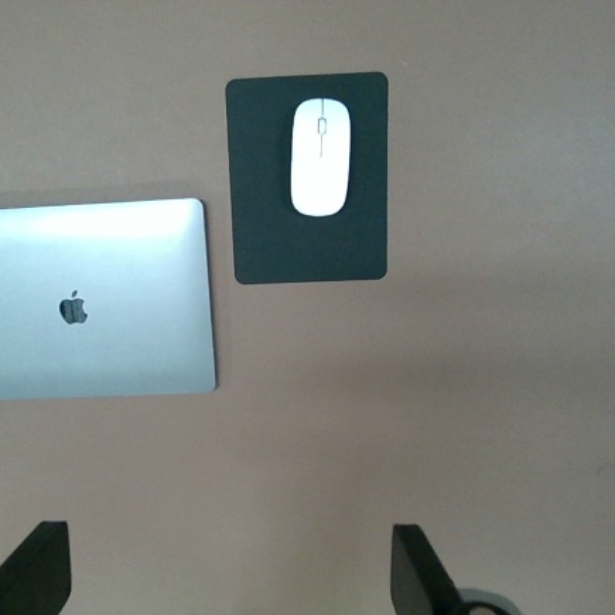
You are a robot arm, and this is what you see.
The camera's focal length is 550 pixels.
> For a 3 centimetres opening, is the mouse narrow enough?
Nope.
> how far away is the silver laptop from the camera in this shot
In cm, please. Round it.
About 60 centimetres.
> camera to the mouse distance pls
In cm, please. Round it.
About 54 centimetres.
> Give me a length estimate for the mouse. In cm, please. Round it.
About 11 centimetres.
